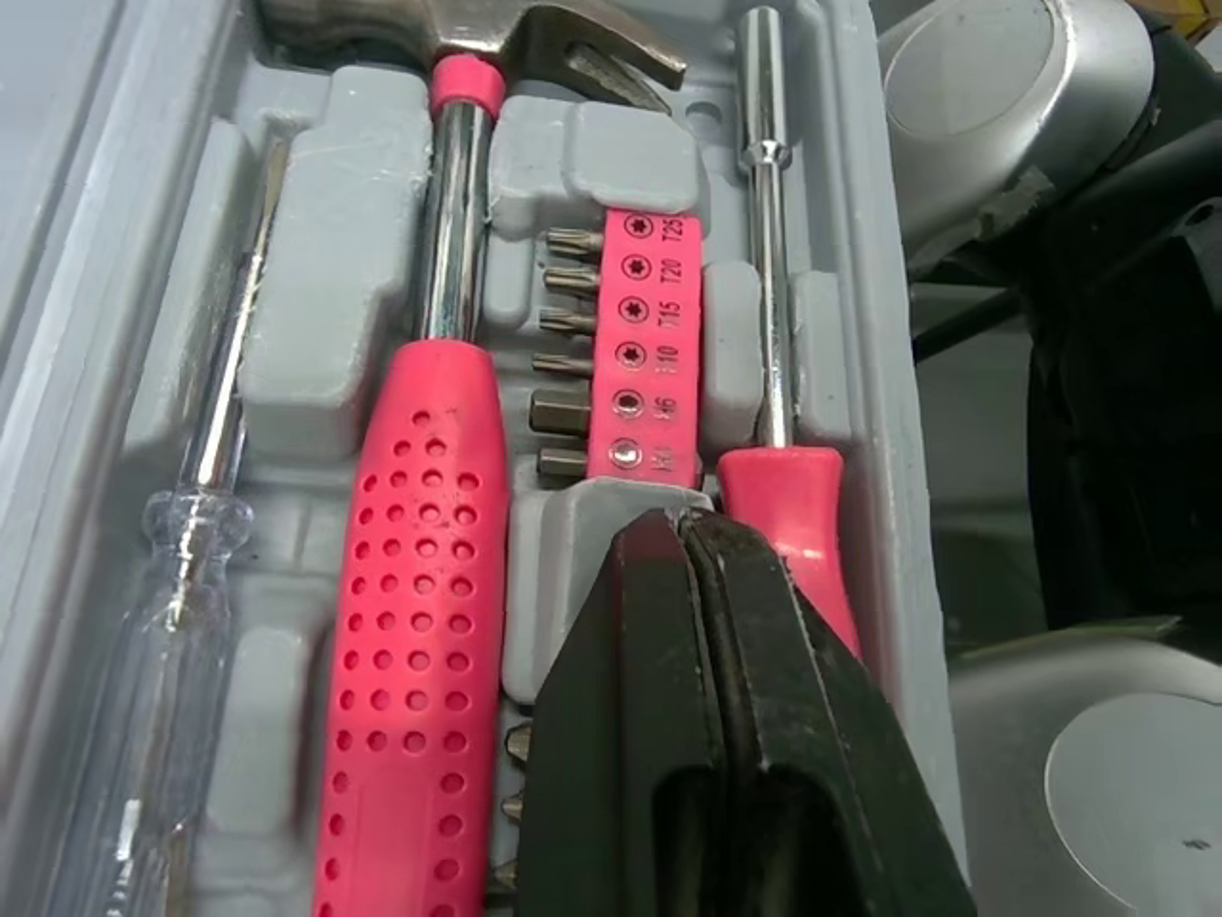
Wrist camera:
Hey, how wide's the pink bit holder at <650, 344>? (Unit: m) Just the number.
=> 0.016
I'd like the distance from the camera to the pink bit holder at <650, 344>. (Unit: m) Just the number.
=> 0.115
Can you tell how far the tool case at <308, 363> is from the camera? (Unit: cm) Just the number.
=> 10.5
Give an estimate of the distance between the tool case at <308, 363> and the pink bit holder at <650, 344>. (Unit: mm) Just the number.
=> 49
